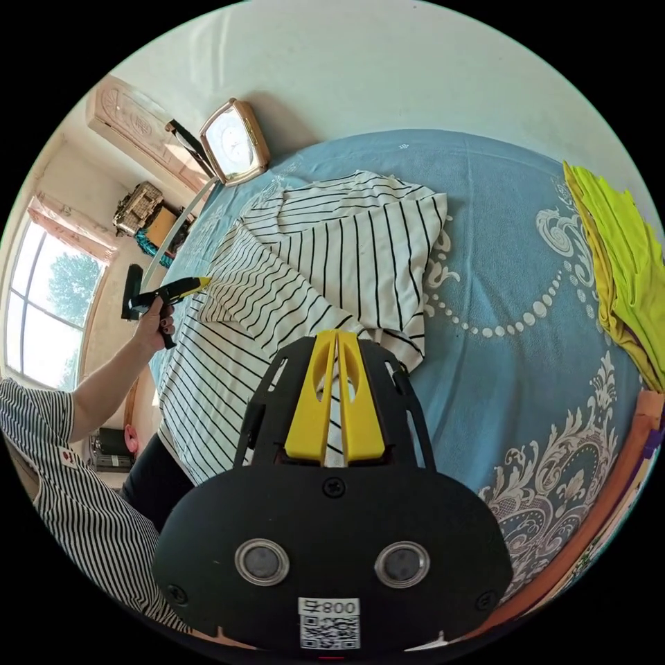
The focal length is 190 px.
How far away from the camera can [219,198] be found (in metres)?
0.957

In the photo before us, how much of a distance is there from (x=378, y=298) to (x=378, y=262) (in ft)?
0.254

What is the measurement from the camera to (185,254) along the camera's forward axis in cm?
88.2

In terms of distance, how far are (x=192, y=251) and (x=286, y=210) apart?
0.714 metres

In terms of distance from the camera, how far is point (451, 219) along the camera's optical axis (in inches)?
11.67

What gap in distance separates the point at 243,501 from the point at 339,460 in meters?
0.245

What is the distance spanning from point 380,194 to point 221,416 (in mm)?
629

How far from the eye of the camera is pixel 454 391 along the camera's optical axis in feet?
0.749

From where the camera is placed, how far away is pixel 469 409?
0.212 metres

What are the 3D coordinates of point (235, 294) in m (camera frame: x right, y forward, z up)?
(-0.265, 0.470, 0.115)

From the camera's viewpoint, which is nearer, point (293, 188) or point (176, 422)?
point (176, 422)

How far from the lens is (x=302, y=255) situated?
41.3 centimetres

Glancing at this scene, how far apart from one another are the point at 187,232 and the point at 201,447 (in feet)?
10.259

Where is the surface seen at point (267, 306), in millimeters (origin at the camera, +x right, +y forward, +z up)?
(-149, 403, 67)

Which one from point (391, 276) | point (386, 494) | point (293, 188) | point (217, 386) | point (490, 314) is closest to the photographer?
point (386, 494)

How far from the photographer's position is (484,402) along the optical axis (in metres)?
0.204

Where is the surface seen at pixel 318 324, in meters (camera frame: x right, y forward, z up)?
(-0.028, 0.323, 0.021)

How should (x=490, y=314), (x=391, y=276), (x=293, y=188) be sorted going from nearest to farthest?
(x=490, y=314)
(x=391, y=276)
(x=293, y=188)

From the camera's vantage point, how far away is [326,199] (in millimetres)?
453

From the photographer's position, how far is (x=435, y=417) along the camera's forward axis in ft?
0.752

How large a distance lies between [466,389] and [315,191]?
0.622m

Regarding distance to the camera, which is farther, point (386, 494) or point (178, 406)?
point (178, 406)
